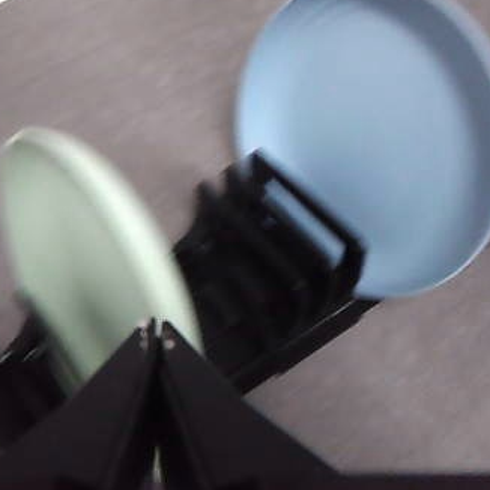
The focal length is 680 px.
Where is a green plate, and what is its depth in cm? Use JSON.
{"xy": [95, 269], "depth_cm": 40.9}
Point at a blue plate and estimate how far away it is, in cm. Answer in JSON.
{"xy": [376, 93], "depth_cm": 44.3}
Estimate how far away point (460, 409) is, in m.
0.41
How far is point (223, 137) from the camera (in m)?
0.58
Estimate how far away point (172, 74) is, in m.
0.63
